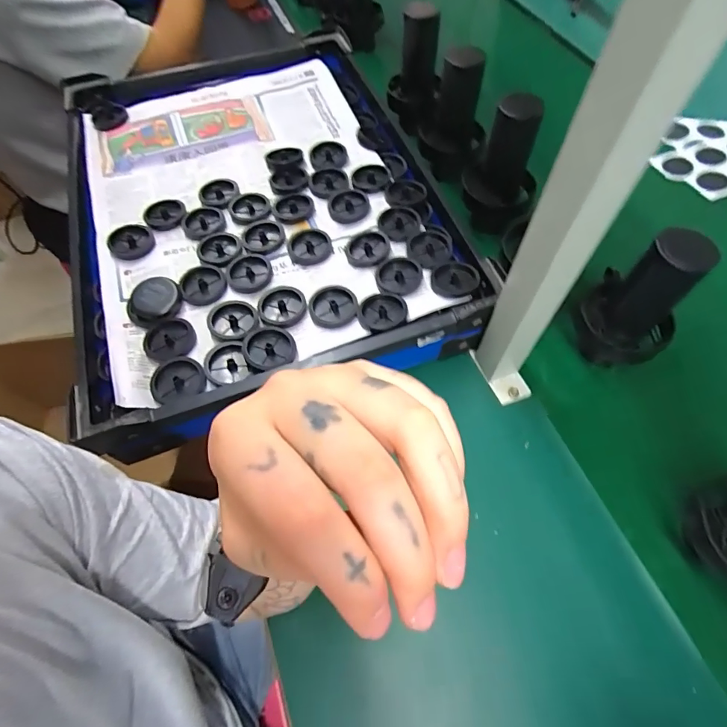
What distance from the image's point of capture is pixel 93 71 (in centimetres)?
64.2

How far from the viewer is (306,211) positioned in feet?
1.81

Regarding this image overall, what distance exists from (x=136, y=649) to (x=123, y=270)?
40.2 centimetres

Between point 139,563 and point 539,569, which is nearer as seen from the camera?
point 139,563

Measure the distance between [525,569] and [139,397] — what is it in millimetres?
430

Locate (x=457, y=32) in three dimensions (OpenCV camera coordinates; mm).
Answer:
(282, -996, 1293)

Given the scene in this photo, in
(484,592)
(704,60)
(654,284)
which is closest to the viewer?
(704,60)

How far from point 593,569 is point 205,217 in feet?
1.95

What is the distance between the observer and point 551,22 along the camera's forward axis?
112.5cm

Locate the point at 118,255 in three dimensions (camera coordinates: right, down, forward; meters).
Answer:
(-0.295, -0.130, 0.517)

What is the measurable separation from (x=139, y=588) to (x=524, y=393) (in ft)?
1.36

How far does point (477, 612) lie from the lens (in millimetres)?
448

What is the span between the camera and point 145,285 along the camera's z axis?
0.47 metres

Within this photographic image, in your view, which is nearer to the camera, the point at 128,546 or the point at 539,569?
the point at 128,546

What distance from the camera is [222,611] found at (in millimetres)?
227

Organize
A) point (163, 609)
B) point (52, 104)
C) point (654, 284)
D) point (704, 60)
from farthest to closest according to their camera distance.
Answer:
point (52, 104) → point (654, 284) → point (163, 609) → point (704, 60)

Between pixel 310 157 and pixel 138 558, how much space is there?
535mm

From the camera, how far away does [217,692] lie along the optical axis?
0.42 metres

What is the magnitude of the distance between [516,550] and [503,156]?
48.9cm

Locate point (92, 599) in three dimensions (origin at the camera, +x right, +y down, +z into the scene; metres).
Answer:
(-0.153, 0.134, 0.243)

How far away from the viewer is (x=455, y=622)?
448 millimetres

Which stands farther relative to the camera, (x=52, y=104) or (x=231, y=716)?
(x=52, y=104)

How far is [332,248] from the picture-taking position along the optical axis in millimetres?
528
